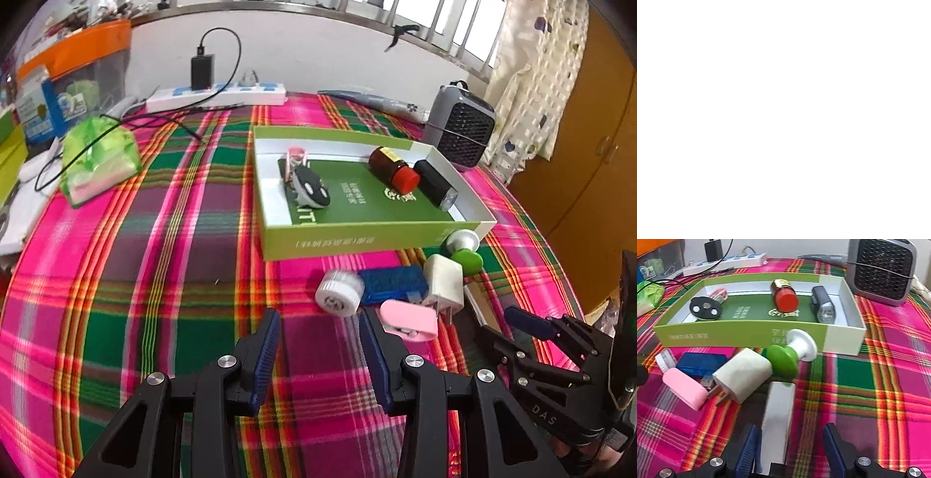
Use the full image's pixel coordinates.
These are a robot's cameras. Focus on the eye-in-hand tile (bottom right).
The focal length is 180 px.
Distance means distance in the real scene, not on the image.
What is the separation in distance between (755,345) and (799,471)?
0.127 m

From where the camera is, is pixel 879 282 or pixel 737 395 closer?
pixel 737 395

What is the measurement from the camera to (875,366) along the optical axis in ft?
0.536

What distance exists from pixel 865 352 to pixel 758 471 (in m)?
0.156

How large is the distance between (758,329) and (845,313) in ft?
0.419

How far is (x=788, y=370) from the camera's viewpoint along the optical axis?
143 millimetres

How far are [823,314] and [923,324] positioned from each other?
0.201 meters

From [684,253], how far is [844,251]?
0.649 m

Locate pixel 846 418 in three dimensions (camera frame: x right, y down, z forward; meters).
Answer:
(0.049, 0.045, 0.126)

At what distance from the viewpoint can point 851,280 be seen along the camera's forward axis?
26.5 centimetres

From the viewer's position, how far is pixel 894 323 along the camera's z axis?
0.224m

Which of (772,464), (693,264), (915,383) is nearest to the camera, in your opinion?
(772,464)

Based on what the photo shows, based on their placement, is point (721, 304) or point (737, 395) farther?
point (721, 304)

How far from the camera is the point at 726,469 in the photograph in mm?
67

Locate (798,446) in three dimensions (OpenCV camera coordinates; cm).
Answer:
(1.0, 6.1, 11.2)

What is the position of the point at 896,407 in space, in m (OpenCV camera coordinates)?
(0.100, 0.040, 0.129)

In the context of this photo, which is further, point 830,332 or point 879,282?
point 879,282

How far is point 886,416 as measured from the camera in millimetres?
124

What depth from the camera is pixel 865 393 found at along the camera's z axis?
14.2 centimetres

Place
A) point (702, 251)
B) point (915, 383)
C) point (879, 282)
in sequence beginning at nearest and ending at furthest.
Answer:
point (915, 383) → point (879, 282) → point (702, 251)

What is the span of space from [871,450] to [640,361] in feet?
0.923

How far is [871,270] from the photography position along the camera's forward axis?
236 mm

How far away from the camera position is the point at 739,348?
0.185 m
